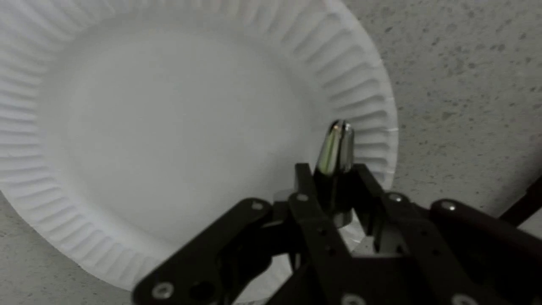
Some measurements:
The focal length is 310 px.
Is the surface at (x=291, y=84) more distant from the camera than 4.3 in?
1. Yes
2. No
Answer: 1.
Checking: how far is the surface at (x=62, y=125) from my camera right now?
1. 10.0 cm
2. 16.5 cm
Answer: 2.
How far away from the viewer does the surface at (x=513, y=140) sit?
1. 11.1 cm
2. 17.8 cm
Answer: 2.
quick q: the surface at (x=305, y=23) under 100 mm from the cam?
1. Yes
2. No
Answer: 2.
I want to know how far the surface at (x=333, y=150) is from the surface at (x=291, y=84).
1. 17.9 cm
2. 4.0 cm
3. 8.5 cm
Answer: 2.
